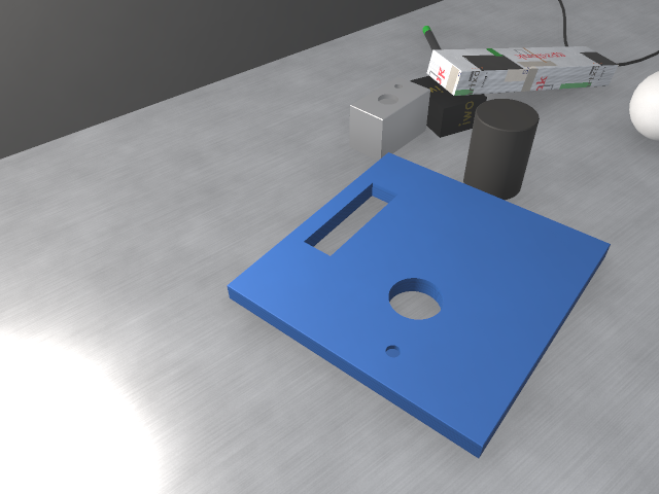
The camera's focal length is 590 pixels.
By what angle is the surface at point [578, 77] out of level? 90°
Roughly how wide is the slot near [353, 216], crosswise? 2.6 centimetres
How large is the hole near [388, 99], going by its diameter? 1.9 centimetres
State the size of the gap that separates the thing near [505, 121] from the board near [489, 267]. 0.7 centimetres
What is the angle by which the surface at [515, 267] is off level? 0°
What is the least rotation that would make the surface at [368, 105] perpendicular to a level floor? 90°
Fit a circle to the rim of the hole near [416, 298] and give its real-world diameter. 3.8 centimetres
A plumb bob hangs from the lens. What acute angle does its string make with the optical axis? 46°
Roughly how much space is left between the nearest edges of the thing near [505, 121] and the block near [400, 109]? 6.9 centimetres
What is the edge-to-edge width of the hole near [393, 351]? 1.0 centimetres
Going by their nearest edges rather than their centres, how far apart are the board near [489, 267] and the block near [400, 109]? 0.7 centimetres
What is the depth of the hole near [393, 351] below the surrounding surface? 0.4 centimetres
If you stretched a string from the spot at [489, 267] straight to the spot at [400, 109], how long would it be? 17.9 centimetres
